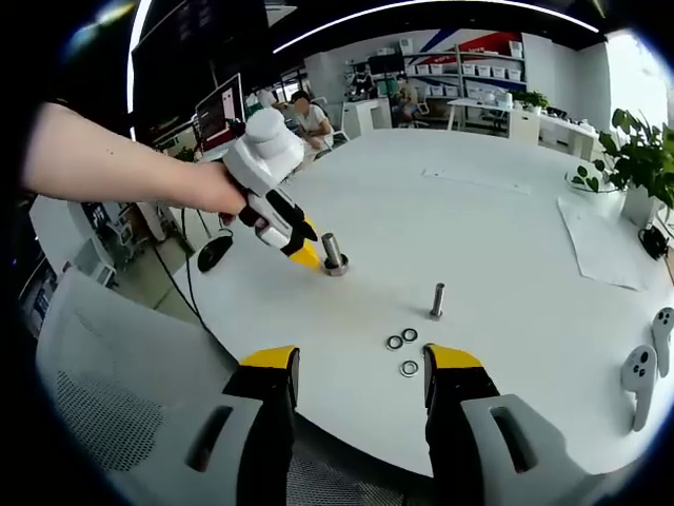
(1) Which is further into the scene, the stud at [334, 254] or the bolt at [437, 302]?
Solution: I'd go with the stud.
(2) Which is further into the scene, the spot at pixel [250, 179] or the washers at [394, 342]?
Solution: I'd go with the washers at [394, 342].
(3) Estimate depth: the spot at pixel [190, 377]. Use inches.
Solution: Roughly 9.0in from the viewpoint.
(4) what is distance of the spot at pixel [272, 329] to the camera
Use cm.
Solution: It's roughly 29.0cm from the lens.
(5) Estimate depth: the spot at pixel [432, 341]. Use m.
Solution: Depth: 0.236m.
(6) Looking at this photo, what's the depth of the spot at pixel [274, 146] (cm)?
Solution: 18.3cm from the camera.
